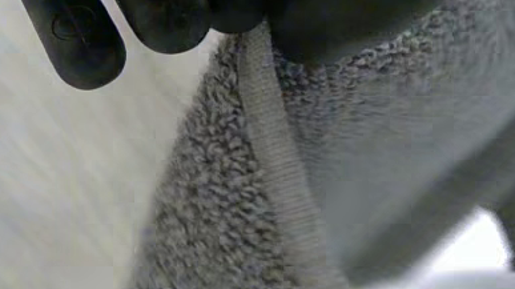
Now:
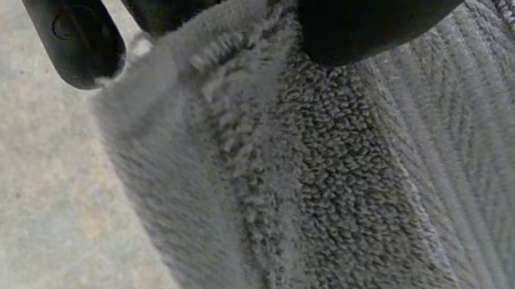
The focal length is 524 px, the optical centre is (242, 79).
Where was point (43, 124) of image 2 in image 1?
out of view
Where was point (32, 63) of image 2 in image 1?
out of view
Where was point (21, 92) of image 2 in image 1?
out of view
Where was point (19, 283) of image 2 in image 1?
out of view
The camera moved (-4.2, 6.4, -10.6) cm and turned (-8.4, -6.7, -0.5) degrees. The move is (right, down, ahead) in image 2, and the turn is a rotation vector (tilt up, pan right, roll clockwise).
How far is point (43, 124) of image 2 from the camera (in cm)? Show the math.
Match in image 1: out of view, so can't triangulate
Depth ≈ 60.7 cm
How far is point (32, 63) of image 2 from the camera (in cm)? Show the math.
Match in image 1: out of view, so can't triangulate
Depth ≈ 60.7 cm
